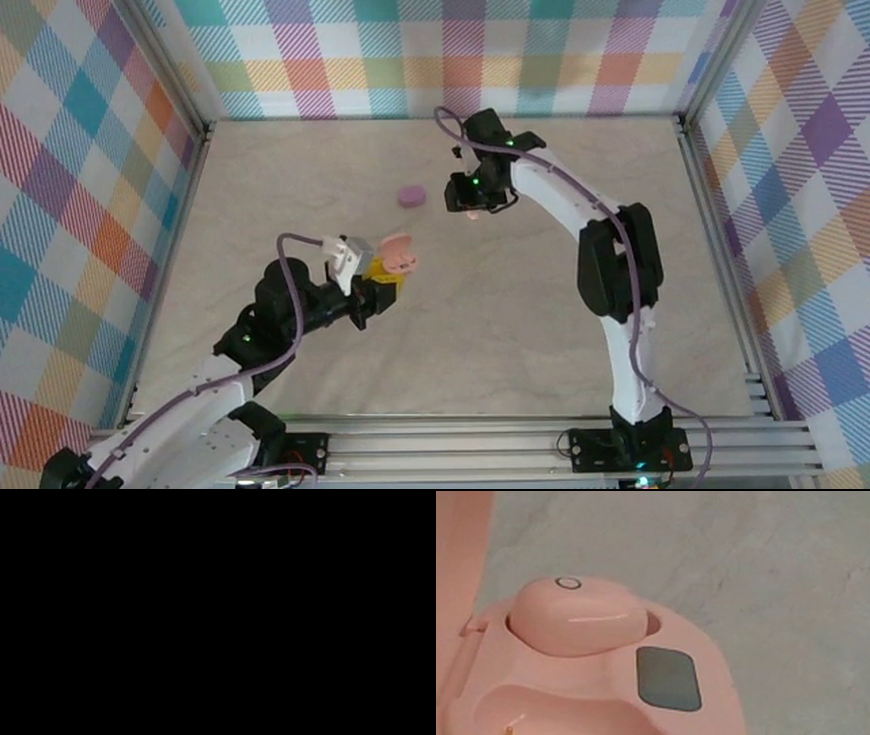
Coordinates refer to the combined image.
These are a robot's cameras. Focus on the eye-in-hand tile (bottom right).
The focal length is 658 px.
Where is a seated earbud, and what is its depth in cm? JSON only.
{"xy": [570, 613], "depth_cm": 9.4}
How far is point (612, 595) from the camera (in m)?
0.099
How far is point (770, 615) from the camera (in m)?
0.448
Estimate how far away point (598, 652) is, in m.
0.095
